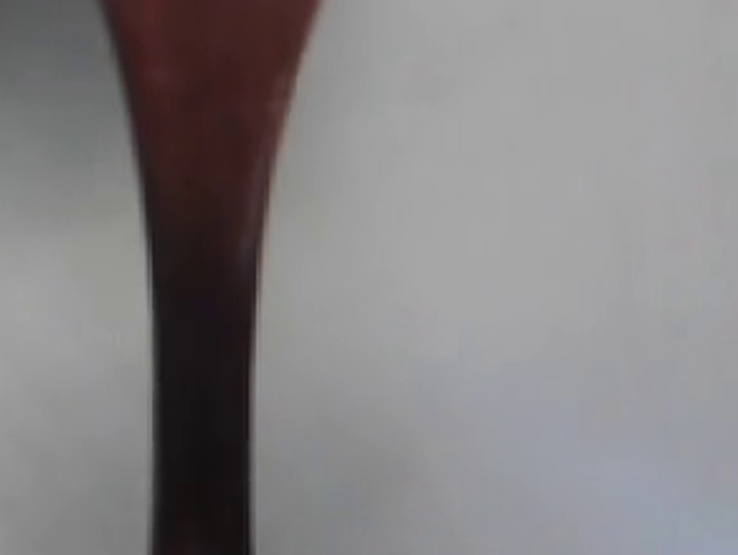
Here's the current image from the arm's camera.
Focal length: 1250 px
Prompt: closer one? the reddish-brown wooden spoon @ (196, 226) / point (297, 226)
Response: The reddish-brown wooden spoon @ (196, 226)

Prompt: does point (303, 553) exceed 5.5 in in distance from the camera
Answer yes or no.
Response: Yes

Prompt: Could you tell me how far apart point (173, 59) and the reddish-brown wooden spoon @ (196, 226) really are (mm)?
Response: 13 mm

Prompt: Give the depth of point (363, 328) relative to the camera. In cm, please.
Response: 26 cm

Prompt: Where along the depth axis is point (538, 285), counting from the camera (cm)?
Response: 30 cm

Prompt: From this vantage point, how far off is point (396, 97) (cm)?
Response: 24 cm

